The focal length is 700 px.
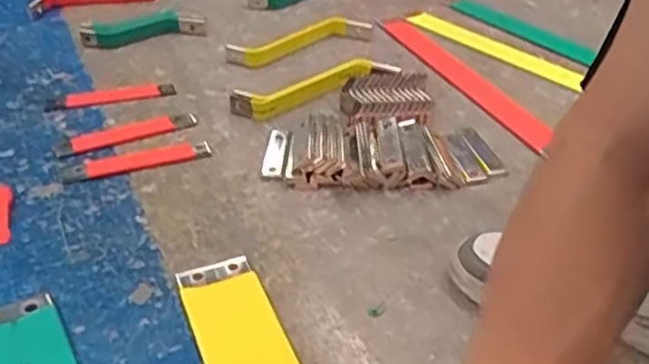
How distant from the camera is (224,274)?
724mm

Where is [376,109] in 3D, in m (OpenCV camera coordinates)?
(0.072, -0.101, 0.961)

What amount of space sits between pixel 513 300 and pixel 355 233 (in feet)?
1.397

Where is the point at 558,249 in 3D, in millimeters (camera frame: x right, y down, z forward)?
(122, 35, 362)

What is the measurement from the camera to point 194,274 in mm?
721

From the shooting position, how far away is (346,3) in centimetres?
136.4

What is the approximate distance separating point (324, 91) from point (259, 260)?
1.156 ft

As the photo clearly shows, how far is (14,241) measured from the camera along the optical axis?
772 millimetres

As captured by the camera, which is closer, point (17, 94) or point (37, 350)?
point (37, 350)

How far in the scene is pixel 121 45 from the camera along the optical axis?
116.9 cm

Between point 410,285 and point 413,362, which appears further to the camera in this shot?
point 410,285

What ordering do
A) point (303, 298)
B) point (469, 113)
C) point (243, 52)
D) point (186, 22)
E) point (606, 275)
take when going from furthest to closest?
point (186, 22)
point (243, 52)
point (469, 113)
point (303, 298)
point (606, 275)

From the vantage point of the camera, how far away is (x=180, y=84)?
3.517 ft

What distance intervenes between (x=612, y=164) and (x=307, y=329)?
39.2 cm

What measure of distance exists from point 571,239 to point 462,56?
32.87 inches

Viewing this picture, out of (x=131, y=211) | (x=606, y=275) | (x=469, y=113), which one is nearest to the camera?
(x=606, y=275)

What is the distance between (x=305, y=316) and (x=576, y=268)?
0.370m

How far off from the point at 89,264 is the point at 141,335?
125mm

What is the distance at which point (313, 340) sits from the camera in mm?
665

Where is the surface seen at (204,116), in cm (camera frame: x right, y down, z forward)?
(-17.3, -9.5, 100.6)

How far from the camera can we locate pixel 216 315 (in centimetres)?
68.7

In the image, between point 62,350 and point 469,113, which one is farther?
point 469,113

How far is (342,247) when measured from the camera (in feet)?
2.539
